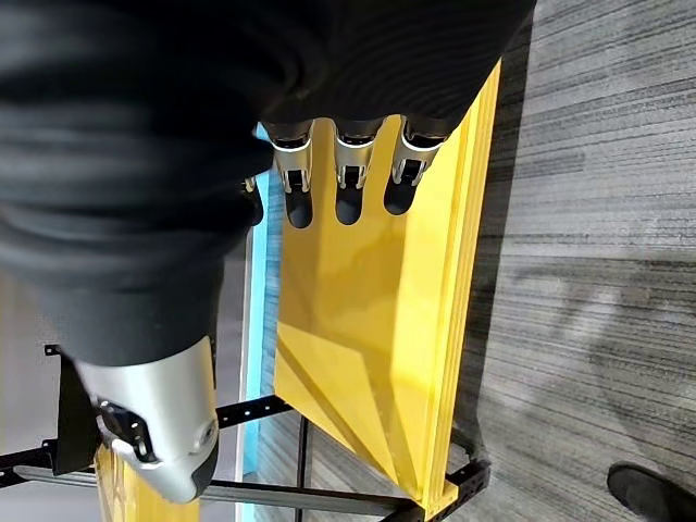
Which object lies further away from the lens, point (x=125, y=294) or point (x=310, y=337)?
Point (x=310, y=337)
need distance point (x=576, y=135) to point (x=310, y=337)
54 centimeters
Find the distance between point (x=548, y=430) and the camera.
53 centimeters
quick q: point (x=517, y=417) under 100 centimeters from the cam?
Yes
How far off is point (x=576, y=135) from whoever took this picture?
50 centimeters
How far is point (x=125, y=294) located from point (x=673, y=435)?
62 centimeters
